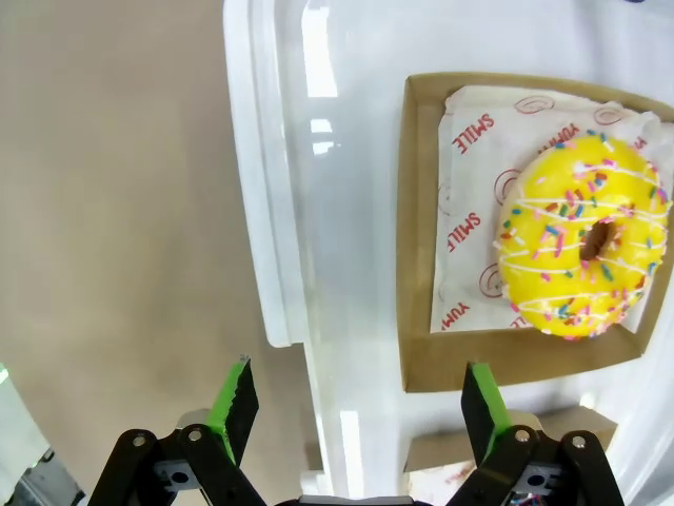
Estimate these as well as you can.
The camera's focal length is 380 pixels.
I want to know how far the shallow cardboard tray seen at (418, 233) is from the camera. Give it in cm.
16.3 cm
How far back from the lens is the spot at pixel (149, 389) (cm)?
22.1 cm
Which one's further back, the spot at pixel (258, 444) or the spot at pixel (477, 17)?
The spot at pixel (258, 444)
